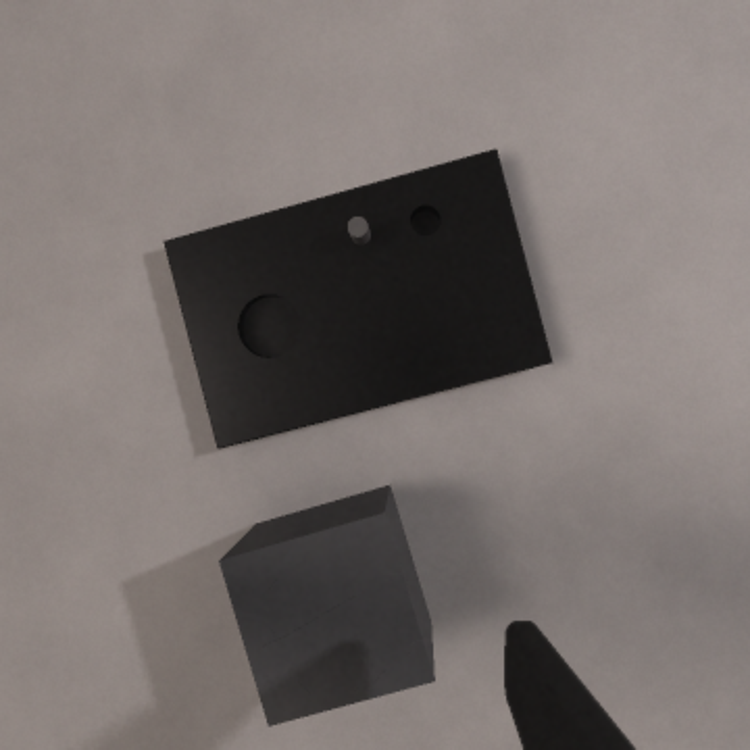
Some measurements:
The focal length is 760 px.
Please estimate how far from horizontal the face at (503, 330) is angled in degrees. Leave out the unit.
0
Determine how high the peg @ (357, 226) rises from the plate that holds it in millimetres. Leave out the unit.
14
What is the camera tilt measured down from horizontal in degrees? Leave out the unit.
87
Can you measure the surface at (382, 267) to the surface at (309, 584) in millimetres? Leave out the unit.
91
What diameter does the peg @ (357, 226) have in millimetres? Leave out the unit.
6
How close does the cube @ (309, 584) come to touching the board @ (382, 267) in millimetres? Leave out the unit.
24
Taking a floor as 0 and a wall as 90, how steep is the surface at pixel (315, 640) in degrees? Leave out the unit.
0
